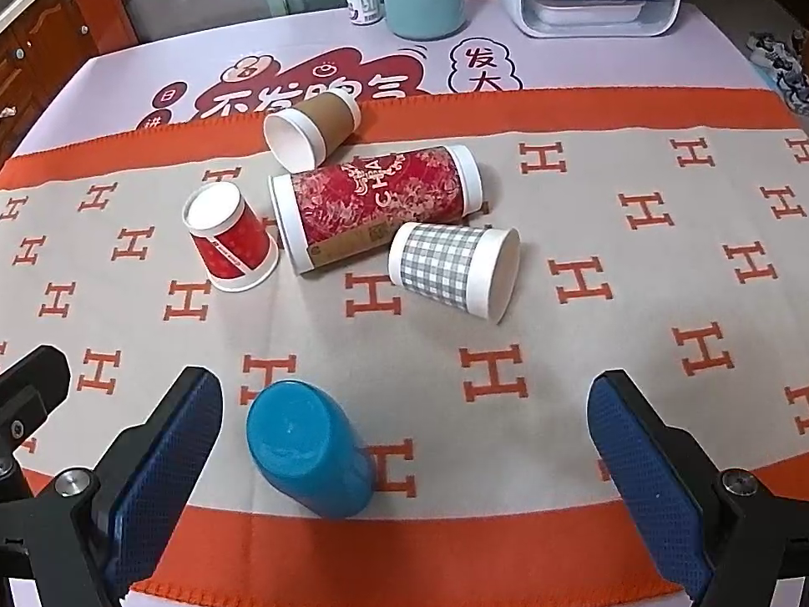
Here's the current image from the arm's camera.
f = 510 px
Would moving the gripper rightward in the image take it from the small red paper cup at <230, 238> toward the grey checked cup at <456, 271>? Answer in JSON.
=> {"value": "yes"}
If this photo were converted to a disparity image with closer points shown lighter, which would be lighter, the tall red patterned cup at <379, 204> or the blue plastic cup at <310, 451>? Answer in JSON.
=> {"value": "the blue plastic cup"}
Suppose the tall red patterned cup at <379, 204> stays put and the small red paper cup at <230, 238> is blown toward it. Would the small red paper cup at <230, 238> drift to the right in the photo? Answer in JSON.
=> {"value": "yes"}
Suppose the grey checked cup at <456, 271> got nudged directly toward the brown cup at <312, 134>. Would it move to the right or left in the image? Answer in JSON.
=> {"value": "left"}
